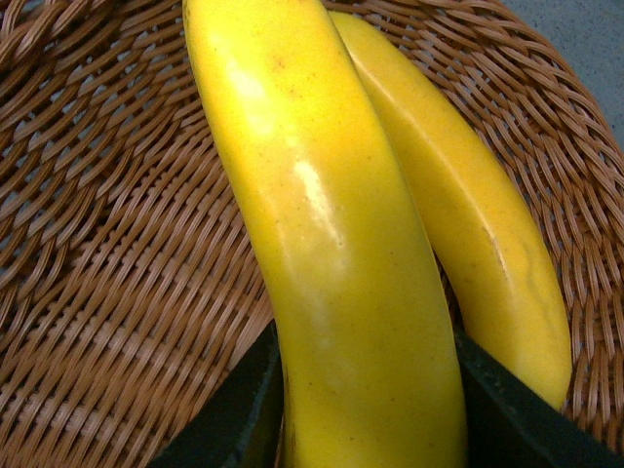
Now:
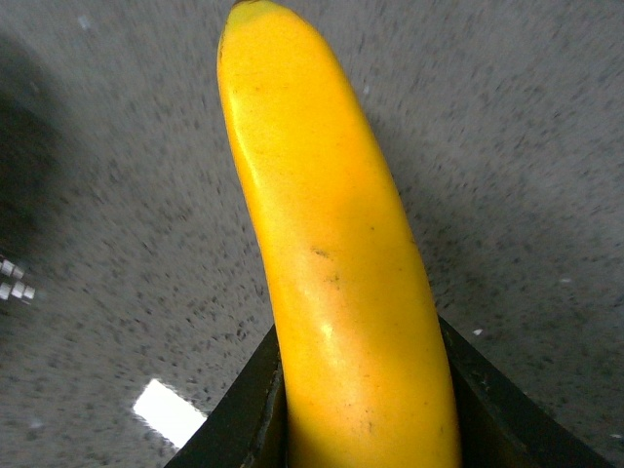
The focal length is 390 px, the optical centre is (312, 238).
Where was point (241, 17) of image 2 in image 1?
out of view
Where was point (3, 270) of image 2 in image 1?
out of view
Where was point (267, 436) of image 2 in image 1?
on the gripper
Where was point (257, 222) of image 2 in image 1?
moved
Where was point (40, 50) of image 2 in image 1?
out of view
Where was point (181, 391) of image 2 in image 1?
out of view
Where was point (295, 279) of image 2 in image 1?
moved
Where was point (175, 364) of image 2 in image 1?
out of view
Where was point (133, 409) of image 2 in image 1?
out of view
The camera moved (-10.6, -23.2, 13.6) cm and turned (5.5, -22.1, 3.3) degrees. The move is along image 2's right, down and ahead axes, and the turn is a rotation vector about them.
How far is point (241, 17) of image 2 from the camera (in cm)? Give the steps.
Match in image 1: out of view, so can't triangulate
Estimated depth ≈ 9.6 cm
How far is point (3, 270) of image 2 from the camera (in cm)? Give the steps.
Match in image 1: out of view, so can't triangulate
Estimated depth ≈ 17.6 cm
